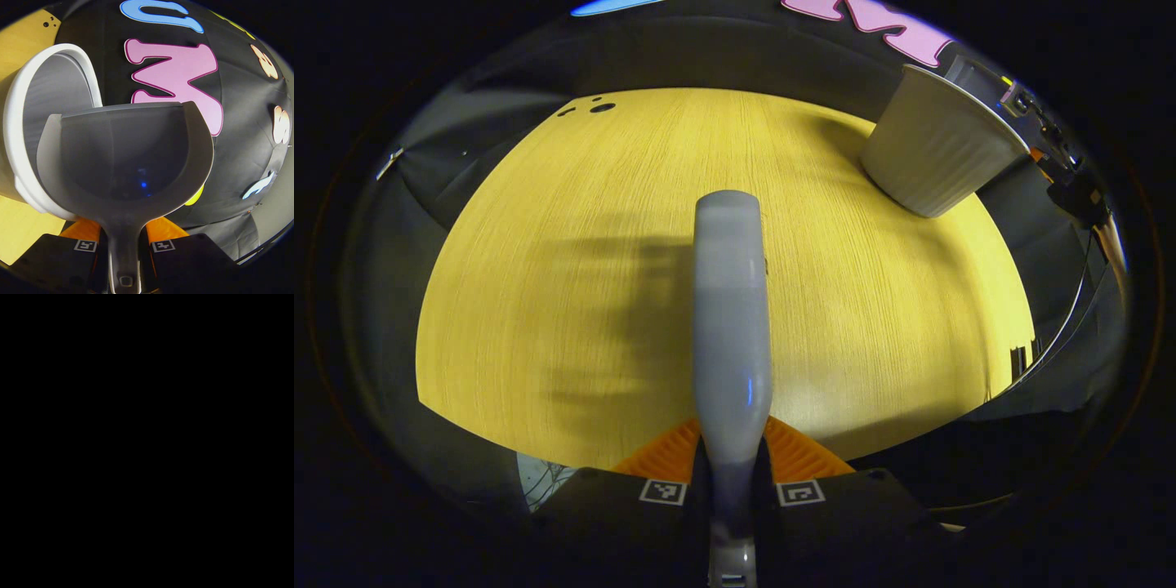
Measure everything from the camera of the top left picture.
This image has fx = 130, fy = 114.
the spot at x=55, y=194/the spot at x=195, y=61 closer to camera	the spot at x=55, y=194
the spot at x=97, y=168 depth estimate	13.7 centimetres
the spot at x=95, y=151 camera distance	14.2 centimetres
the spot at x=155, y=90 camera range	34.0 centimetres
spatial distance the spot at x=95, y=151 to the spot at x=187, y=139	11.0 centimetres
